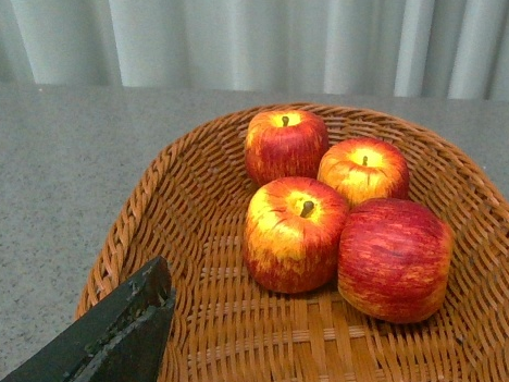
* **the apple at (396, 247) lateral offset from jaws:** Right: 37 millimetres
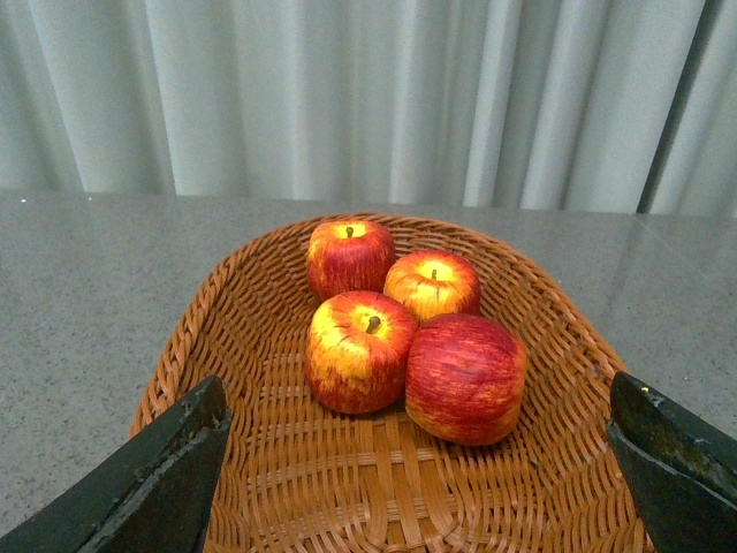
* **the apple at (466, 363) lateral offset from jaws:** Right: 39 millimetres
